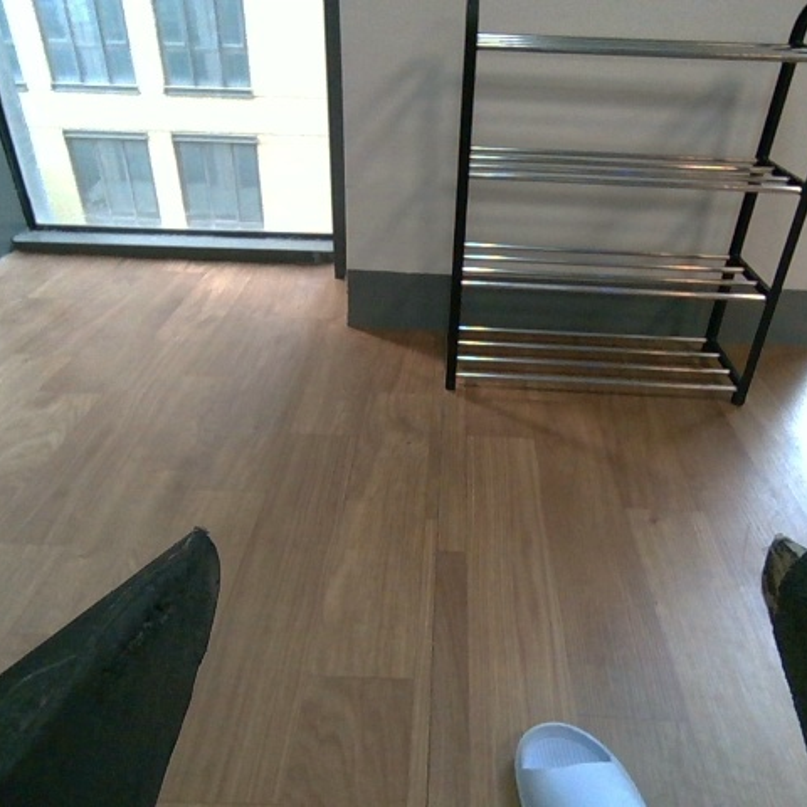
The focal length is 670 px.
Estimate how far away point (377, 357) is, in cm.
121.4
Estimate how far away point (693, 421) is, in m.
1.05
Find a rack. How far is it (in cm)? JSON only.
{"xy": [528, 357], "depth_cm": 123.4}
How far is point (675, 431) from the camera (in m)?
1.02
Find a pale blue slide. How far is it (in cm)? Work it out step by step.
Position in the image: (580, 760)
Endpoints: (515, 764), (621, 764)
Size in pixels = 621 − 515 = 106 px
Actual size ≈ 8.9 cm
Distance from the camera = focal length × actual size / size in pixels = 670 × 8.9 / 106 = 56.3 cm
